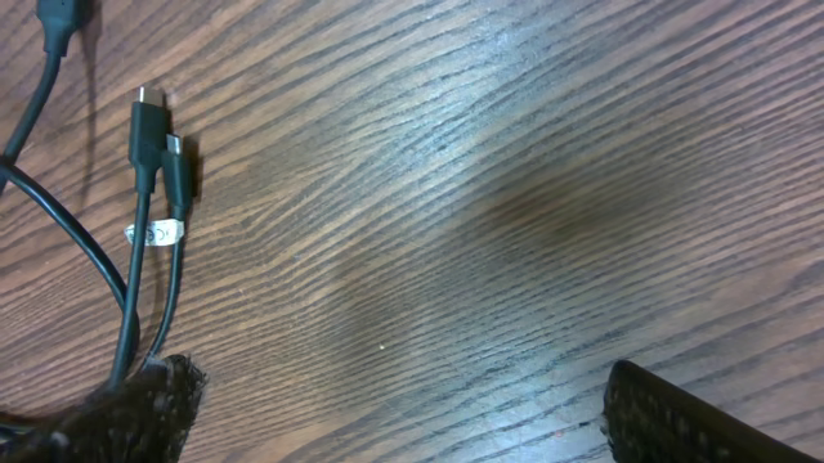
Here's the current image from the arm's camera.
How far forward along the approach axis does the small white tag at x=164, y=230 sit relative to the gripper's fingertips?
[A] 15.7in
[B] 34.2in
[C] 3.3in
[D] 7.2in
[C] 3.3in
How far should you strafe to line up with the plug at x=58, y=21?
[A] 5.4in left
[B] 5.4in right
[A] 5.4in left
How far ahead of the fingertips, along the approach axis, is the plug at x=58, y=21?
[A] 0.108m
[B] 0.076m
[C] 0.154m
[A] 0.108m
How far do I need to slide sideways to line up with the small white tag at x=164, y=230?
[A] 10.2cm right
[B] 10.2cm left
[B] 10.2cm left
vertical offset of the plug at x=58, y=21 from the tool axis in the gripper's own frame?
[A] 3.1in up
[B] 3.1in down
[A] 3.1in up
